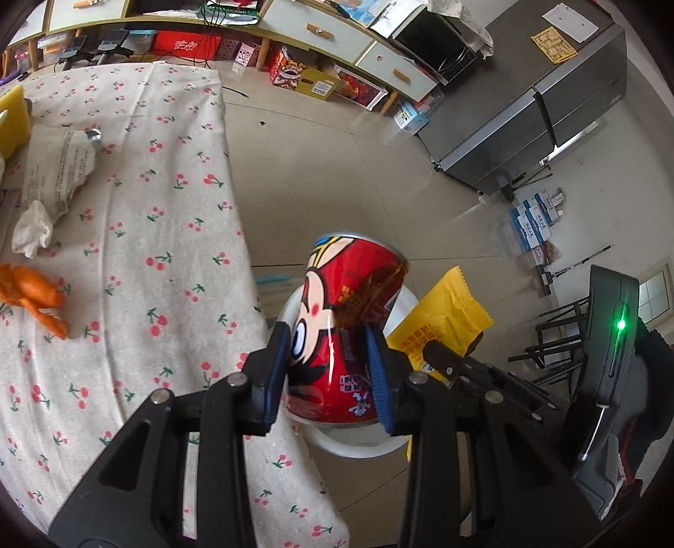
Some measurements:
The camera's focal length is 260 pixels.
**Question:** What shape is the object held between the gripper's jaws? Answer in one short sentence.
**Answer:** It is shaped like a cylinder.

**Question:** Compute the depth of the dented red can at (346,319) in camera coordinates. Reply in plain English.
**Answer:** Close to 99 mm.

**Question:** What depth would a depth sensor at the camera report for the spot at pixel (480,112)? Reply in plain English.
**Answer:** 1031 mm, roughly.

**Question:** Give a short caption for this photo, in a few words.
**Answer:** Gripper holding a red can over a bin

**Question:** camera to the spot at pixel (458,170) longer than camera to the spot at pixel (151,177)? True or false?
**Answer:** true

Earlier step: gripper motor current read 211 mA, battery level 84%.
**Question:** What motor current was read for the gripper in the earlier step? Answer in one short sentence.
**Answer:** The gripper motor current was 211 mA.

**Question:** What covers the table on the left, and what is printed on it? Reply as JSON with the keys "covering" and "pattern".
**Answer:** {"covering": "white tablecloth", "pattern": "small red cherries with green leaves"}

